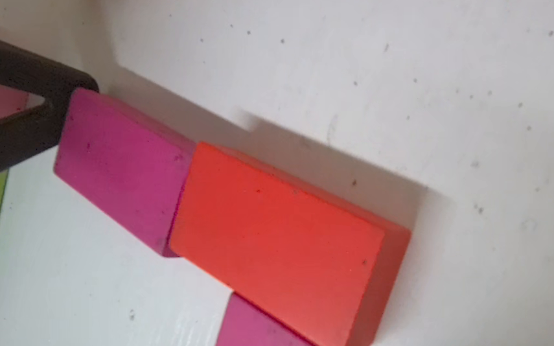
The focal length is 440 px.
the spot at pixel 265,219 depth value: 10 cm.
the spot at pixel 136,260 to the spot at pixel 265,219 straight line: 7 cm.
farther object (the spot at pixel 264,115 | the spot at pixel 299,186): The spot at pixel 264,115.
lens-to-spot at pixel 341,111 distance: 11 cm.
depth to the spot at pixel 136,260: 15 cm.
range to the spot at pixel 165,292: 14 cm.
